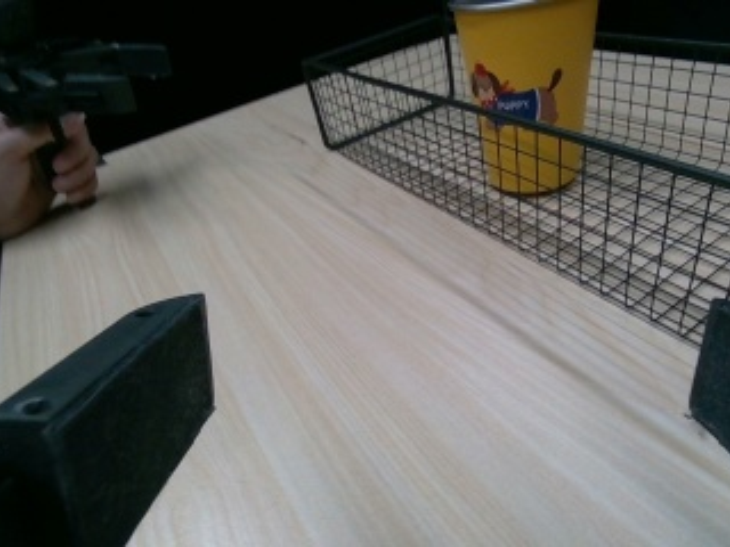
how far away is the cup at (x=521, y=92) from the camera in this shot 26.6 cm
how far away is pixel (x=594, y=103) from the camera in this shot 41.2 cm
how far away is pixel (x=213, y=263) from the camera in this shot 33.3 cm
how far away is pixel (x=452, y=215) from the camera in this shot 31.6 cm
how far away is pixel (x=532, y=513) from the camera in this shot 15.8 cm
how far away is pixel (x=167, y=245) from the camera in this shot 36.9 cm
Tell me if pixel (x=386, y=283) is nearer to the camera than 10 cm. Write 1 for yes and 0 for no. 0
